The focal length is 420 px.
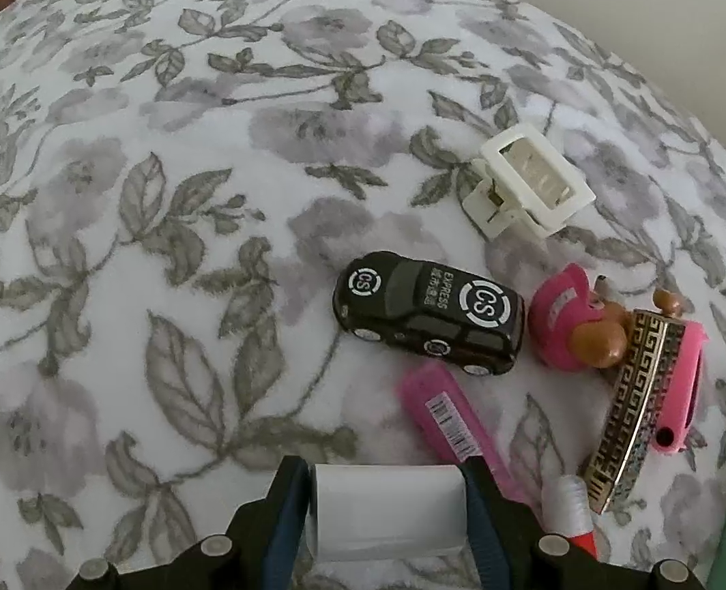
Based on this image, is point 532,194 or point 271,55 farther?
point 271,55

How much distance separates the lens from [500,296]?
14.4cm

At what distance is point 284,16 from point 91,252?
0.212 metres

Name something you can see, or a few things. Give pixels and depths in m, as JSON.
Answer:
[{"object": "white block", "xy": [387, 520], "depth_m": 0.096}, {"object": "floral bedspread", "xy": [108, 232], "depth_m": 0.168}]

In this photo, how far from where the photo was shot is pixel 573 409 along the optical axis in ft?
0.515

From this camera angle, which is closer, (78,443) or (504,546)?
(504,546)

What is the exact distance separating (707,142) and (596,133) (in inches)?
6.46

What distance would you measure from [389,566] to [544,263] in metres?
0.147

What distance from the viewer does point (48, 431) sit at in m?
0.130

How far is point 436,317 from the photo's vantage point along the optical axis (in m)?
0.140

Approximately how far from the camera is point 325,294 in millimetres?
166

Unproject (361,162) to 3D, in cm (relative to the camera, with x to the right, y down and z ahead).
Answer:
(-0.1, -6.4, 19.6)

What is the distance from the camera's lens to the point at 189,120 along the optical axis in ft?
0.641

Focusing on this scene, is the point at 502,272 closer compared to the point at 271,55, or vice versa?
the point at 502,272

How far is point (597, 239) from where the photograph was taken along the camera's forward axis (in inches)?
7.63

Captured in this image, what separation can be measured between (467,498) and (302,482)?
0.044 meters

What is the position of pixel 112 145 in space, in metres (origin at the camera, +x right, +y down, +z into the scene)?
(-0.135, -0.087, 0.190)

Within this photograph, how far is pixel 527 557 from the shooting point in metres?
0.066
